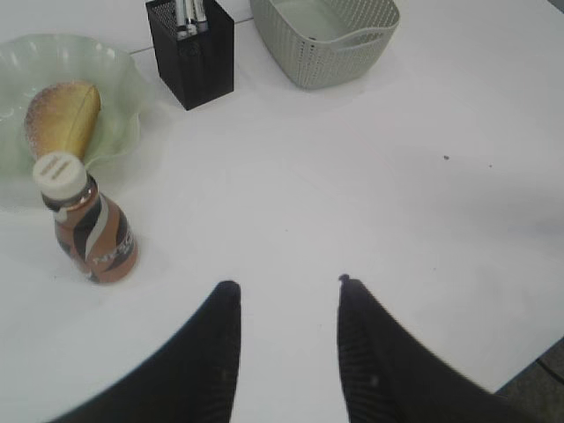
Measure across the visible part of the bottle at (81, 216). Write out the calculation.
True size ≈ 5.0 cm
Edge pixels: (57, 237), (105, 197)
Size in the image = √((105 - 57)² + (237 - 197)²) = 62 px
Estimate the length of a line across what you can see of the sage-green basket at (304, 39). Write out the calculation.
True size ≈ 16.4 cm
Edge pixels: (265, 44), (386, 44)
Size in the image = 386 - 265 = 121 px
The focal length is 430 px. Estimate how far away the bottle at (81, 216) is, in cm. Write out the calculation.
Depth = focal length · true size / size in the image = 430 · 5.0 / 62 = 34.7 cm
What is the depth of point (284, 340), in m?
0.420
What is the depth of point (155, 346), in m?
0.405
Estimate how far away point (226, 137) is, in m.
0.534
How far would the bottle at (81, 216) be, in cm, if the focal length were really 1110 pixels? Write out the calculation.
Depth = focal length · true size / size in the image = 1110 · 5.0 / 62 = 89.5 cm
